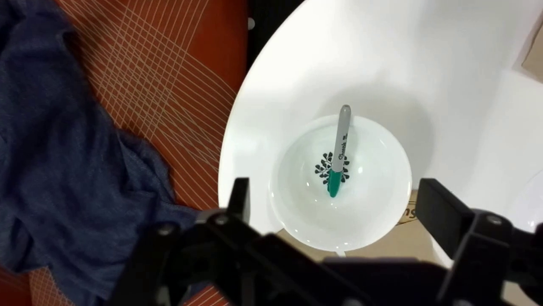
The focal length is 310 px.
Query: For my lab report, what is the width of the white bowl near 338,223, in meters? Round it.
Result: 0.14 m
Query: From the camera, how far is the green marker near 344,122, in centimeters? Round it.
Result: 30 cm
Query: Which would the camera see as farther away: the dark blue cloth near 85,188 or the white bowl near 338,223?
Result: the dark blue cloth
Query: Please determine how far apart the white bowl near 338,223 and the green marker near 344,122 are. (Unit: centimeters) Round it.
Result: 13 cm
